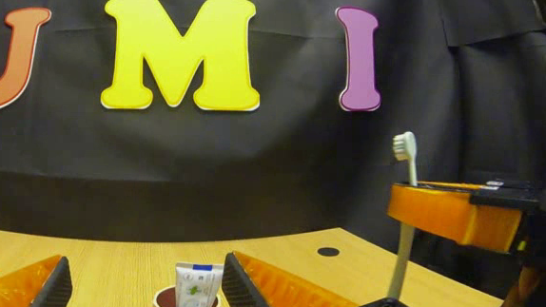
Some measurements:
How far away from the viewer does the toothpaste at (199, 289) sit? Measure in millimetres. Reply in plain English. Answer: Measured from the camera, the toothpaste at (199, 289) is 269mm away.
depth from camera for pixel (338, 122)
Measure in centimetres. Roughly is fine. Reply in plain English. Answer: From the viewpoint of this photo, pixel (338, 122) is 75cm away.
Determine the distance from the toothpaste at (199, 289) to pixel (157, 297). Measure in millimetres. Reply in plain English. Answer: The estimated distance from pixel (157, 297) to the toothpaste at (199, 289) is 53mm.
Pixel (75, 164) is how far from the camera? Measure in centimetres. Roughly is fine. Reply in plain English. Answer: From the viewpoint of this photo, pixel (75, 164) is 52cm away.
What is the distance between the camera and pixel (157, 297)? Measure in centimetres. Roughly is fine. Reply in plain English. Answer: Seen from the camera, pixel (157, 297) lies at a depth of 28cm.
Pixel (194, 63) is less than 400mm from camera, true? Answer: No
